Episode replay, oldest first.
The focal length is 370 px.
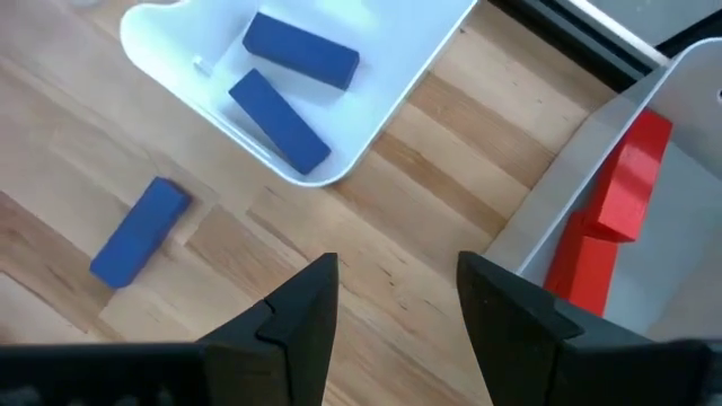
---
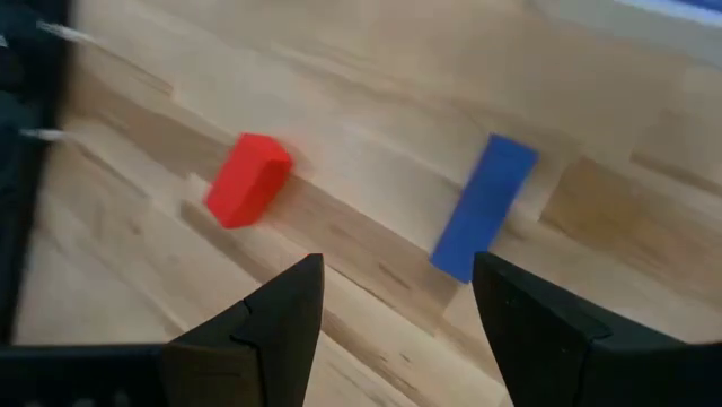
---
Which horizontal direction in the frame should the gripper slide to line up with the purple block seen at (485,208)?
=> right
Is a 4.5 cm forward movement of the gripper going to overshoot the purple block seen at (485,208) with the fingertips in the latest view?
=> no
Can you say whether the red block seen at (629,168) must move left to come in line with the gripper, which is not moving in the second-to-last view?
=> yes
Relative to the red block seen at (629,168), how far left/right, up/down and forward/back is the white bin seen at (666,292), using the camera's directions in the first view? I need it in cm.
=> right 4.2 cm, down 8.7 cm and forward 2.2 cm
